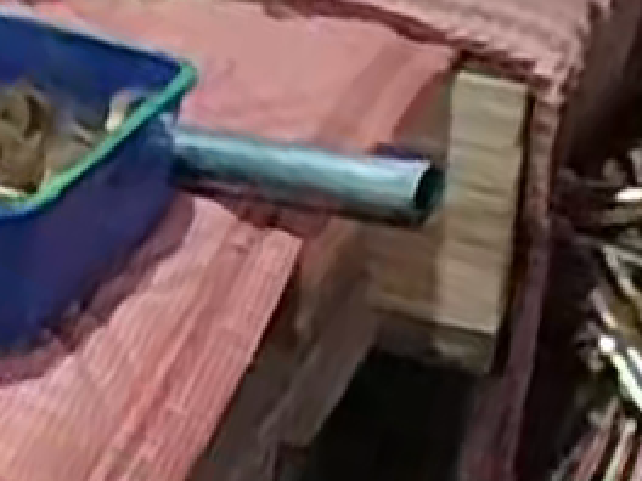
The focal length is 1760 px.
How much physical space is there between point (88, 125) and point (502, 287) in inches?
12.66

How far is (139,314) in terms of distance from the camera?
0.61 metres

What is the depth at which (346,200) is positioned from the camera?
0.65 m

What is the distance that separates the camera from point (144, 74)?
66.3 cm

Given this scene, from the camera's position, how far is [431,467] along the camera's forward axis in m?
1.02

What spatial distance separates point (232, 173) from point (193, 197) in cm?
1.8

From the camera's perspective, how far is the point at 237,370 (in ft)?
2.07

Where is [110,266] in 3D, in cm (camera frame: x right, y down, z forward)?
(-7.7, 0.9, 63.7)

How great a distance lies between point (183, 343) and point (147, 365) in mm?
21

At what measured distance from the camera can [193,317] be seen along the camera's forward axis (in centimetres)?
63.1

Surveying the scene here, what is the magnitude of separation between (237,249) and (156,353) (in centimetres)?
6.8

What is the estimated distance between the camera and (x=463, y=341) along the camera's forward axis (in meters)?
0.94

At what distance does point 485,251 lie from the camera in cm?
90.8

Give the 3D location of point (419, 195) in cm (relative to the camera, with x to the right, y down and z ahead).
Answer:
(3.6, -1.6, 64.2)

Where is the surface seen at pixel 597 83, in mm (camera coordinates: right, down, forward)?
(191, -109, 1229)

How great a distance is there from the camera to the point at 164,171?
67.6 cm
